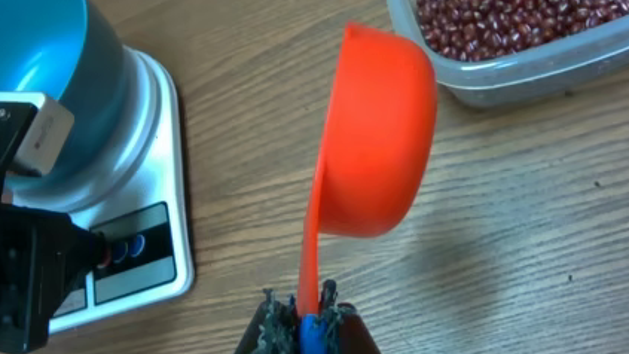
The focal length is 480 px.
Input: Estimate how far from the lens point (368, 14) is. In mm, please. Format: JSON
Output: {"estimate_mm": 355}
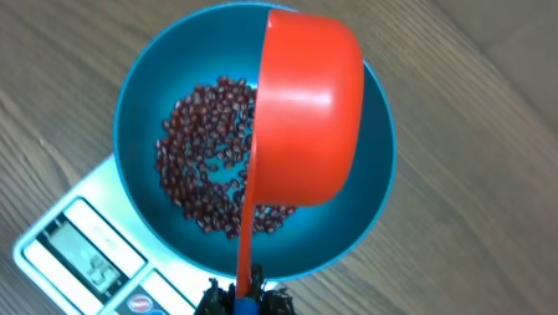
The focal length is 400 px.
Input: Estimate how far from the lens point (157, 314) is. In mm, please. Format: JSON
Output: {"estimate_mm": 272}
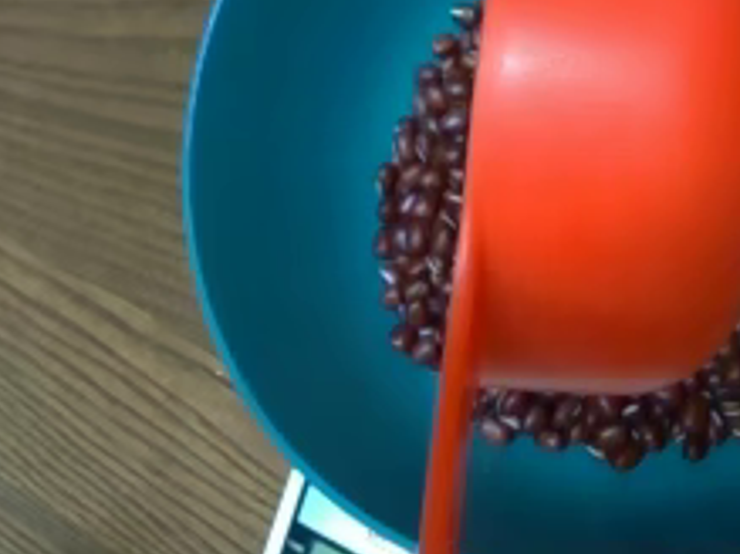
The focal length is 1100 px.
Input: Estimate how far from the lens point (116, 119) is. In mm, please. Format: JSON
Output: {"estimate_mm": 378}
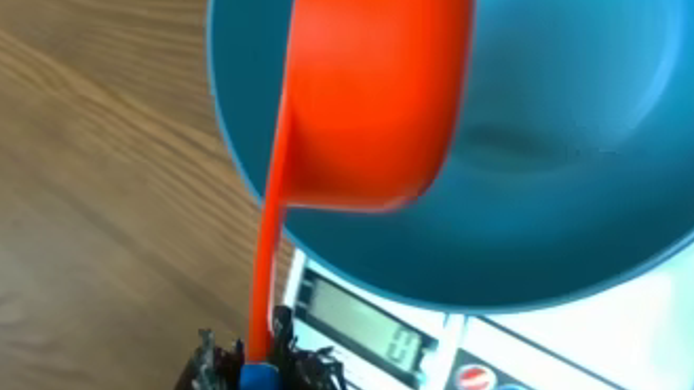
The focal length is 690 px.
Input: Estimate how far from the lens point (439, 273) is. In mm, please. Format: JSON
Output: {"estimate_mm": 202}
